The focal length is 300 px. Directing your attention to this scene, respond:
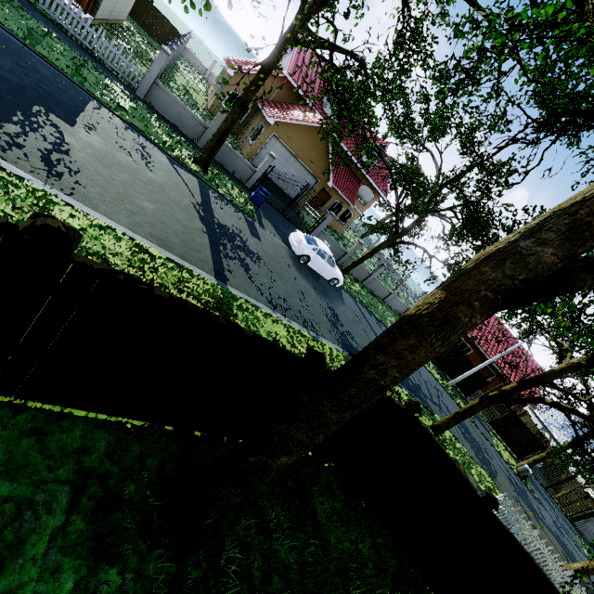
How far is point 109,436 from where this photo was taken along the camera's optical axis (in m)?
4.14

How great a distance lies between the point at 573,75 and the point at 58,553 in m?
11.1

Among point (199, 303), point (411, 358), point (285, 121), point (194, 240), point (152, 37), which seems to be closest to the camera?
point (411, 358)

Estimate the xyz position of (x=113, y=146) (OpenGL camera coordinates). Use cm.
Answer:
(-599, 493, -971)

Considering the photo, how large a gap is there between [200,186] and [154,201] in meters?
4.15

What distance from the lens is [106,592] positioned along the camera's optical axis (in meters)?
3.13

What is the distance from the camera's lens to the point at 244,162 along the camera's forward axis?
17516 mm

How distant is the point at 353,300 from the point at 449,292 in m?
18.0

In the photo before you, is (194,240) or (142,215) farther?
(194,240)

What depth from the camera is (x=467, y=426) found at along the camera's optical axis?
2112 centimetres

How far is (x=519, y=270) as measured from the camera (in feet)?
7.52

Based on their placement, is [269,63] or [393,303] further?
[393,303]

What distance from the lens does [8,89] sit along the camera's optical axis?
762cm

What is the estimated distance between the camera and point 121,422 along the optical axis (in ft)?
14.3

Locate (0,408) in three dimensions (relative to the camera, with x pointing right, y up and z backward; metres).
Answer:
(-3.49, -1.32, -3.50)

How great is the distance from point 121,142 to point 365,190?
26033mm

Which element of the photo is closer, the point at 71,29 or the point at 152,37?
the point at 71,29

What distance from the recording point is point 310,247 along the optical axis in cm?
1628

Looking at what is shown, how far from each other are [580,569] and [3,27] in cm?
3304

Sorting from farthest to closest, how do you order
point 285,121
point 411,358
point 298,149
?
1. point 298,149
2. point 285,121
3. point 411,358

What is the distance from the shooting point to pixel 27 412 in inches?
144

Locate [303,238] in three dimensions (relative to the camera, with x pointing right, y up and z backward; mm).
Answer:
(385, 3210, -16438)

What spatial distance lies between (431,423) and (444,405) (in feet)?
19.3
